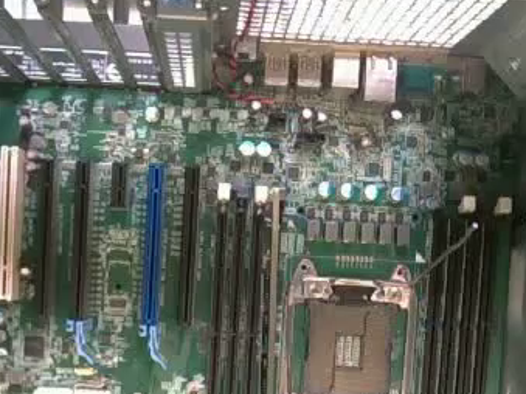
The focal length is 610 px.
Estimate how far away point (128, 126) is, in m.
0.345
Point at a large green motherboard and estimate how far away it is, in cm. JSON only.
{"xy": [146, 334], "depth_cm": 34.1}
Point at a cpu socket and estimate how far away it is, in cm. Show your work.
Pixel: (346, 377)
Edge pixels: (285, 347), (415, 356)
Size in pixels = sqrt((415 - 285)^2 + (356 - 347)^2) = 130 px
Real size ≈ 7.6 cm
Depth = focal length * real size / size in pixels = 610 * 7.6 / 130 = 35.7 cm
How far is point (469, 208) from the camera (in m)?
0.330
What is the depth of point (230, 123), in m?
0.346
